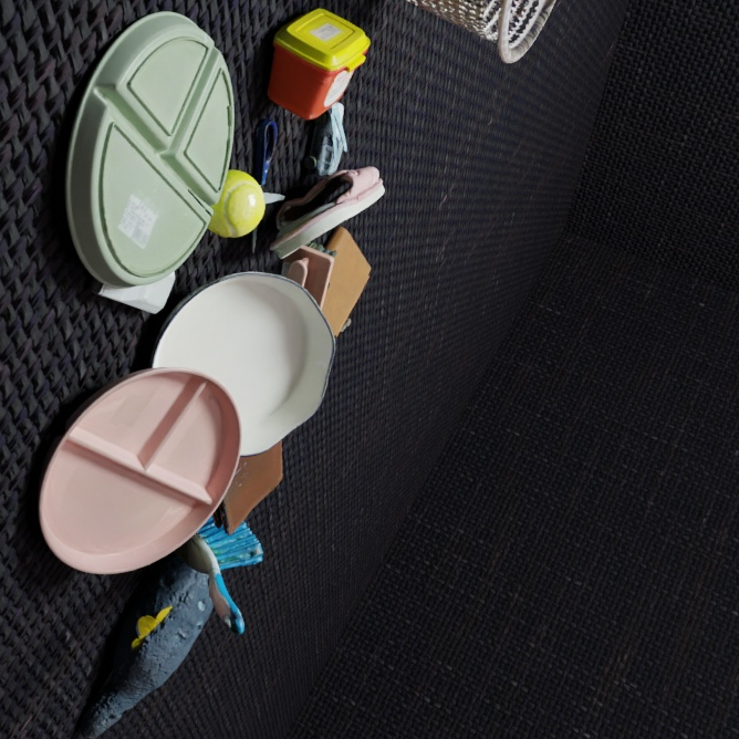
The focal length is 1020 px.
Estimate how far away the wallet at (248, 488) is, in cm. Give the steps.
Edges: (282, 445), (214, 516)
Physical span: about 11.2 cm
Apparent span = sqrt((282 - 214)^2 + (516 - 445)^2) = 98 px
Distance = focal length * physical span / apparent span = 1020 * 11.2 / 98 = 116.6 cm
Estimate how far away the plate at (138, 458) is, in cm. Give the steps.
Edges: (138, 372), (138, 569)
Physical span: about 19.3 cm
Apparent span = 569 - 372 = 197 px
Distance = focal length * physical span / apparent span = 1020 * 19.3 / 197 = 99.9 cm
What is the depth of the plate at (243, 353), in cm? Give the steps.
Edges: (189, 295), (312, 416)
Physical span: about 18.0 cm
Apparent span = sqrt((312 - 189)^2 + (416 - 295)^2) = 173 px
Distance = focal length * physical span / apparent span = 1020 * 18.0 / 173 = 106.1 cm
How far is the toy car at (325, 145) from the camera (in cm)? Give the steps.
Edges: (340, 101), (316, 179)
Physical span: about 9.5 cm
Apparent span = sqrt((340 - 316)^2 + (179 - 101)^2) = 82 px
Distance = focal length * physical span / apparent span = 1020 * 9.5 / 82 = 118.2 cm
